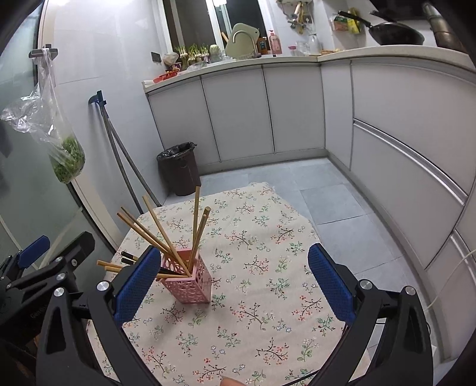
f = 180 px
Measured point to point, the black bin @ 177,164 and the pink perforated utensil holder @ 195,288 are 35.8 inches apart.
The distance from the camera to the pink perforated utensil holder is 11.8 inches.
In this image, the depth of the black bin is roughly 42.6 inches.
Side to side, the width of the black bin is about 9.3 inches.
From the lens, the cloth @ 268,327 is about 10.5 inches away.
